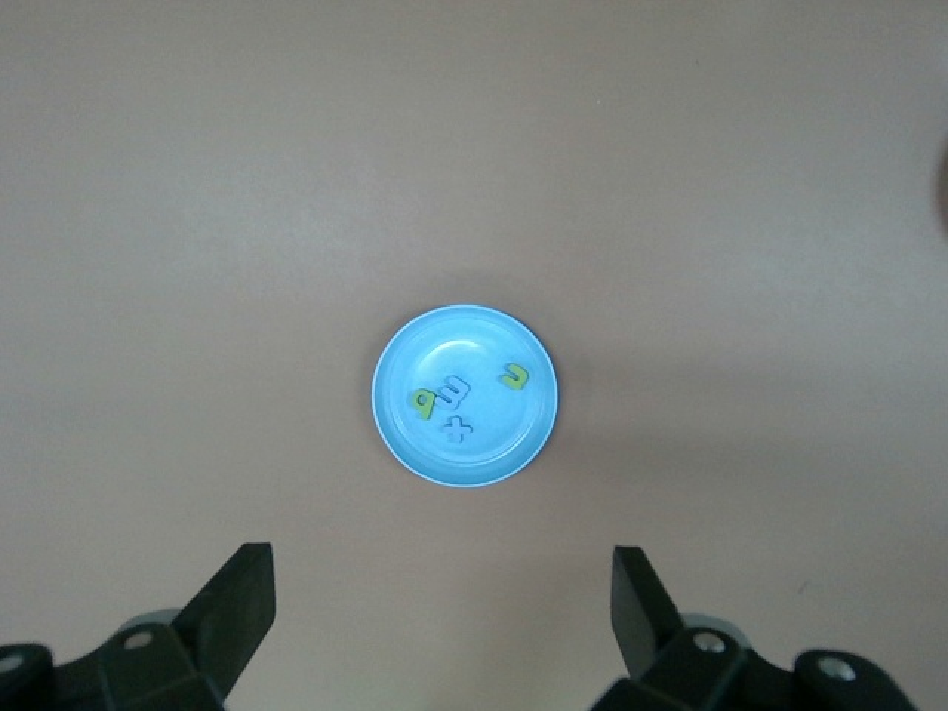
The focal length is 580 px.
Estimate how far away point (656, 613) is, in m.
0.116
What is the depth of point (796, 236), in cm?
62.4
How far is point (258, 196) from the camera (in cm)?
61.7
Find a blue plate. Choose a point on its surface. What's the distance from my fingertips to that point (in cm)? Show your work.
Where the fingertips would meet: pixel (442, 578), depth: about 16.4 cm
Blue plate: pixel (465, 396), depth: about 63.8 cm
Forward = object depth - fingertip depth = 63.8 - 16.4 = 47.4 cm
Right of the fingertips: about -0.4 cm
Down from the fingertips: about -2.4 cm
Total distance = sqrt(forward^2 + right^2 + down^2) = sqrt(47.4^2 + (-0.4)^2 + (-2.4)^2) = 47.5 cm
